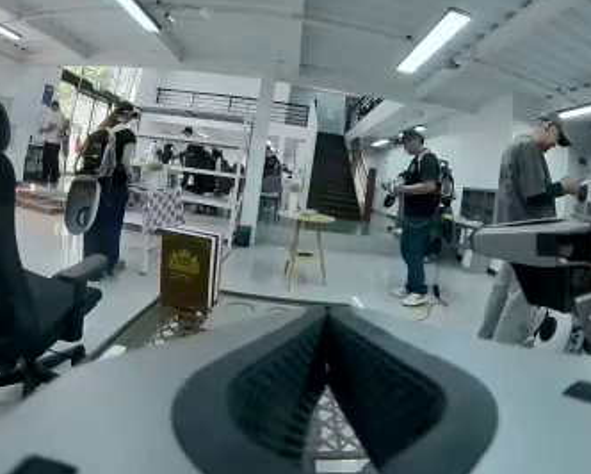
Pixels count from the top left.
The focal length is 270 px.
Where in the image do you see the brown box, and how far from the camera (in feet)?

(189, 271), 2.5 feet

